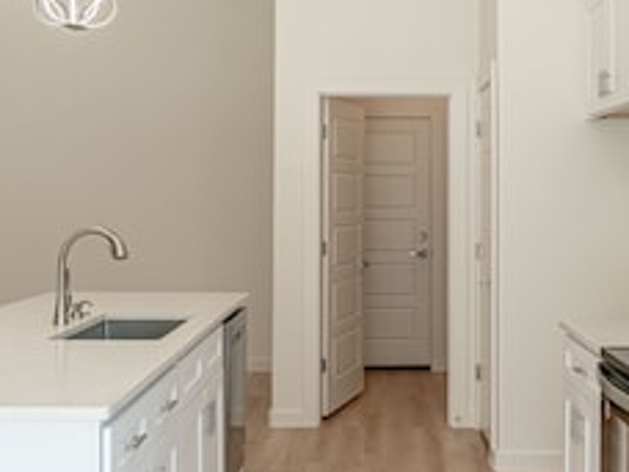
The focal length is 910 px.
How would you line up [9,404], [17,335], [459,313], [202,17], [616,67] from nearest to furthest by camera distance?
[9,404] < [17,335] < [616,67] < [459,313] < [202,17]

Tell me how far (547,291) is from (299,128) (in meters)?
1.83

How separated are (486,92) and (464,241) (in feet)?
3.03

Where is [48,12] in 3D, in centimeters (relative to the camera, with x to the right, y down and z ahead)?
(-123, -104, 430)

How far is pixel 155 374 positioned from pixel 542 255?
8.41 ft

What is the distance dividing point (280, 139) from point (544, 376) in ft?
6.94

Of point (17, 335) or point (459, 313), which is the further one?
point (459, 313)

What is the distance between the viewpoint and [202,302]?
4.06 m

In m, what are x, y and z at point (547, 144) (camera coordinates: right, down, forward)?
(1.17, -0.45, 4.47)

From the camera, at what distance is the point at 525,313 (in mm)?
4491

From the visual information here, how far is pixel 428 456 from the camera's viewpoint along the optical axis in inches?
189

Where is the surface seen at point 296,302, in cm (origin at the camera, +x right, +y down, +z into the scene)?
(-10, 40, 551)

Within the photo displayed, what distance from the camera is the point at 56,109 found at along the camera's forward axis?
724cm

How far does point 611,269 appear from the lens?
14.7 ft

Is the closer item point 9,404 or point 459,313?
point 9,404

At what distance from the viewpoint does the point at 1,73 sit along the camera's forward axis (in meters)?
7.24

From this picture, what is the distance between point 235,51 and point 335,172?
1899mm

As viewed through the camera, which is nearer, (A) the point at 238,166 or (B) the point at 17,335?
(B) the point at 17,335

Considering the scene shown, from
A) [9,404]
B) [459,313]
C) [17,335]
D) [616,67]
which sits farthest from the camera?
[459,313]

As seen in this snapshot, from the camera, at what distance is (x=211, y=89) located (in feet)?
23.5

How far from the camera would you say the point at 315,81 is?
545cm

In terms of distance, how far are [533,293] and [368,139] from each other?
3.16m

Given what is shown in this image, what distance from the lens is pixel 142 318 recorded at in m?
3.63
